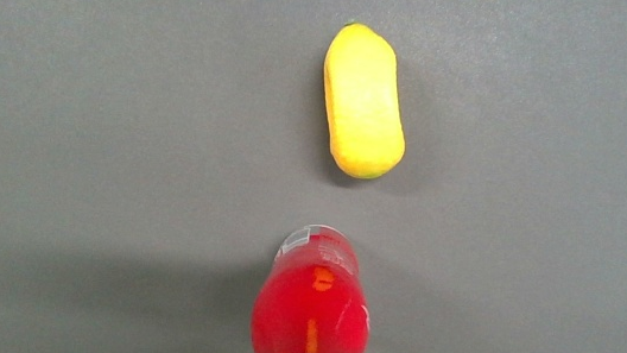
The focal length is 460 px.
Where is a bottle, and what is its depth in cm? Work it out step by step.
Position in the image: (309, 313)
Edge pixels: (254, 350), (363, 350)
Apparent size = 363 − 254 = 109 px
Actual size ≈ 4.2 cm
Distance = focal length × actual size ÷ apparent size = 460 × 4.2 ÷ 109 = 17.7 cm
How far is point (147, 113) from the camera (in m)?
0.283
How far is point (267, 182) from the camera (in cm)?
29.4
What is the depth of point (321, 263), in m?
0.200
